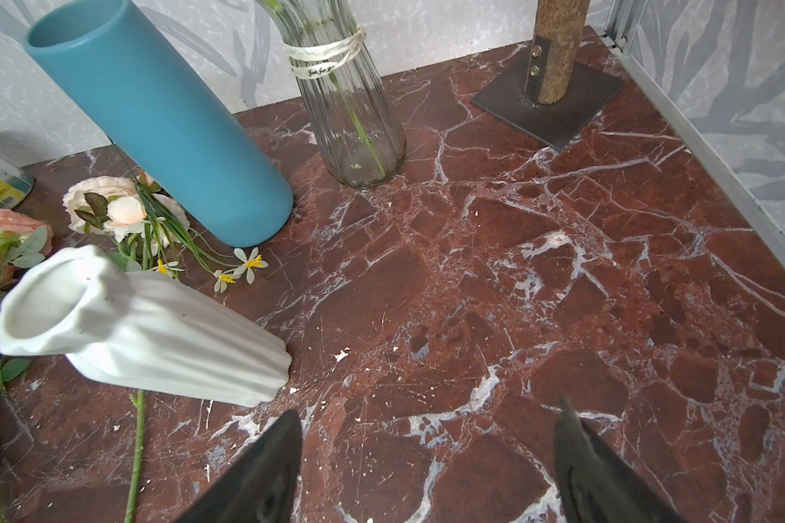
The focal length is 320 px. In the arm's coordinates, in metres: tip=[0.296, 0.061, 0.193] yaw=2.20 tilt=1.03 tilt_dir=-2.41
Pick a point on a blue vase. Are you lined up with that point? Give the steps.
Blue vase: at (98, 46)
Going straight down, the gripper lands at: (467, 445)
Gap right in the picture ≈ -0.211 m
Gap up in the picture ≈ 0.201 m
Picture right, in the arm's axes = (cos(yaw), sin(yaw)) = (cos(2.20), sin(2.20)) = (-0.589, 0.808)
Picture up, in the arm's axes = (-sin(yaw), cos(yaw)) = (-0.808, -0.589)
Move = gap right · picture right + gap up · picture up = -0.211 · (-0.589, 0.808) + 0.201 · (-0.808, -0.589) = (-0.038, -0.289) m
Goal = tip + move = (0.296, 0.061) + (-0.038, -0.289) = (0.258, -0.228) m
Length of the move = √((-0.038)² + (-0.289)²) = 0.291 m
Lined up (within 0.02 m)? 0.291 ≥ 0.02, so no
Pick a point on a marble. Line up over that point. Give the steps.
Marble: at (522, 276)
Going straight down, the gripper lands at: (467, 445)
Gap right in the picture ≈ 0.063 m
Gap up in the picture ≈ 0.134 m
Picture right, in the arm's axes = (cos(yaw), sin(yaw)) = (cos(2.20), sin(2.20)) = (-0.589, 0.808)
Picture up, in the arm's axes = (-sin(yaw), cos(yaw)) = (-0.808, -0.589)
Move = gap right · picture right + gap up · picture up = 0.063 · (-0.589, 0.808) + 0.134 · (-0.808, -0.589) = (-0.145, -0.028) m
Goal = tip + move = (0.296, 0.061) + (-0.145, -0.028) = (0.151, 0.033) m
Length of the move = √((-0.145)² + (-0.028)²) = 0.148 m
Lined up to begin with (within 0.02 m)? 0.148 ≥ 0.02, so no
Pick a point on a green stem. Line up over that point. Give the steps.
Green stem: at (136, 400)
Going straight down, the gripper lands at: (467, 445)
Gap right in the picture ≈ -0.310 m
Gap up in the picture ≈ 0.033 m
Picture right, in the arm's axes = (cos(yaw), sin(yaw)) = (cos(2.20), sin(2.20)) = (-0.589, 0.808)
Picture up, in the arm's axes = (-sin(yaw), cos(yaw)) = (-0.808, -0.589)
Move = gap right · picture right + gap up · picture up = -0.310 · (-0.589, 0.808) + 0.033 · (-0.808, -0.589) = (0.156, -0.270) m
Goal = tip + move = (0.296, 0.061) + (0.156, -0.270) = (0.452, -0.209) m
Length of the move = √(0.156² + (-0.270)²) = 0.312 m
Lined up to begin with (within 0.02 m)? 0.312 ≥ 0.02, so no
